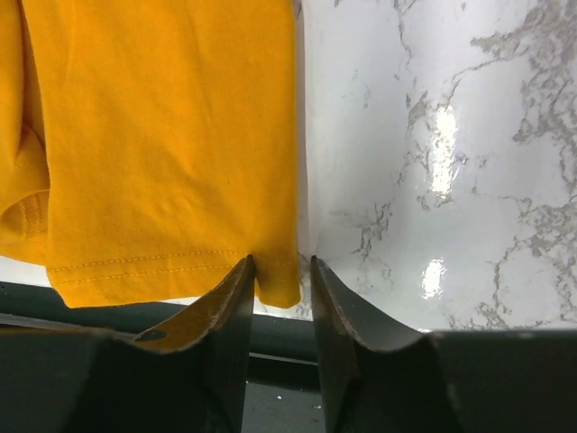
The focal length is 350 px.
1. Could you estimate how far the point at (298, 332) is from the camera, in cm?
17 centimeters.
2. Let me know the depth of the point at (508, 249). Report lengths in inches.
5 inches.
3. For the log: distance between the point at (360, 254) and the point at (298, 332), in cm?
5 centimeters.
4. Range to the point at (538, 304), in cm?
13 centimeters.
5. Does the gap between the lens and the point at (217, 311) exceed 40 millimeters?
Yep.
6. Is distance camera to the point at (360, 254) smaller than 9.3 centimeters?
Nope.
